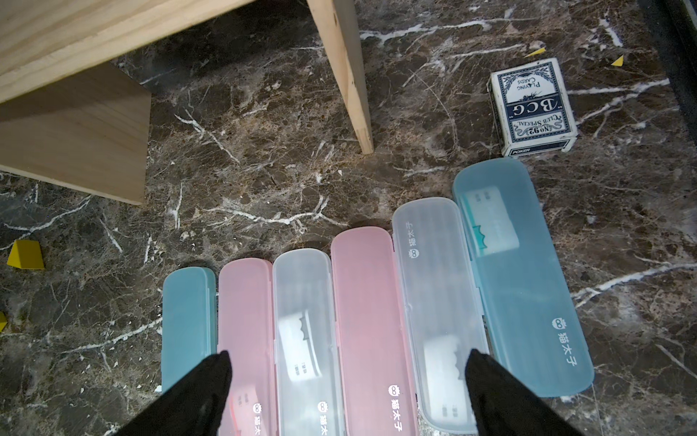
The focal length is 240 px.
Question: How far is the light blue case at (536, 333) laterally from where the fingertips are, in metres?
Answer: 0.179 metres right, approximately.

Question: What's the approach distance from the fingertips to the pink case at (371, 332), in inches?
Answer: Around 5.1 inches forward.

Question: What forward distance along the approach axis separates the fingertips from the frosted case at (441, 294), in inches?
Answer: Approx. 5.5 inches.

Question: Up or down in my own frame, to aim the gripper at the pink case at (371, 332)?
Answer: To aim directly at the pink case at (371, 332), the end effector must shift, in its own frame, down.

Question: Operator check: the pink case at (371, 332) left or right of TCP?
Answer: Right.

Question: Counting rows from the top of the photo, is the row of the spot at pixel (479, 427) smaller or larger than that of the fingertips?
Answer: The row number is larger for the spot at pixel (479, 427).

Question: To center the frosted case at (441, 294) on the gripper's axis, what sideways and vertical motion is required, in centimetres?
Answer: The gripper should go 10.1 centimetres right and 9.0 centimetres down.

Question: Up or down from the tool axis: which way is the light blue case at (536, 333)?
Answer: You'd move down.

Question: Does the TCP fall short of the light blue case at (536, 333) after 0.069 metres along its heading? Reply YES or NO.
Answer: YES

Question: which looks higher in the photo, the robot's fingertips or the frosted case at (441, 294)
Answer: In the photo, the frosted case at (441, 294) appears higher than the robot's fingertips.

